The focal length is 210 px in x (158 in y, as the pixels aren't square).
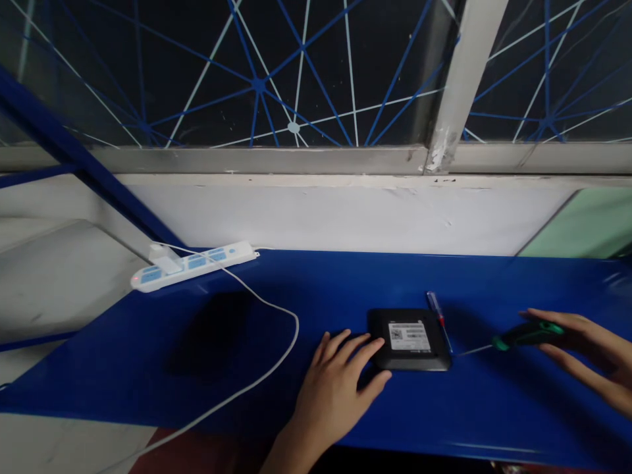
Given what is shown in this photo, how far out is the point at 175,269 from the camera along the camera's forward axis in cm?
52.5

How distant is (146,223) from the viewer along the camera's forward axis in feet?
1.96

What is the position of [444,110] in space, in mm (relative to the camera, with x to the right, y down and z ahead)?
(216, -283, 307)

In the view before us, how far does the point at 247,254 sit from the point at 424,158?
49.7cm

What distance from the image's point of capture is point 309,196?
43.1 centimetres

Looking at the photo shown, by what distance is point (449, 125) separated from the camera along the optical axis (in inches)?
12.64

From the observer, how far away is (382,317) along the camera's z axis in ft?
1.12

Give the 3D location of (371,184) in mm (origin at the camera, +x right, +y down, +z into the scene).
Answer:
(110, -136, 387)

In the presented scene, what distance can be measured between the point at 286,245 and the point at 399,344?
378mm

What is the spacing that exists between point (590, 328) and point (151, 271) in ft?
2.43

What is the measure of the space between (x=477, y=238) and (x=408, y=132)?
346mm

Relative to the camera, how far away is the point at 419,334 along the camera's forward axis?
305mm

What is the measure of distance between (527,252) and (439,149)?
41.4 centimetres

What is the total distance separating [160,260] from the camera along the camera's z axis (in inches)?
19.91

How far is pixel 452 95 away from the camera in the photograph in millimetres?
287

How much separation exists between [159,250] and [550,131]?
860mm

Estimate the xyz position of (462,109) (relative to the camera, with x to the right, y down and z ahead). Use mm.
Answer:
(243, -282, 297)

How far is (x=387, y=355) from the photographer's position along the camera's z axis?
0.29 meters
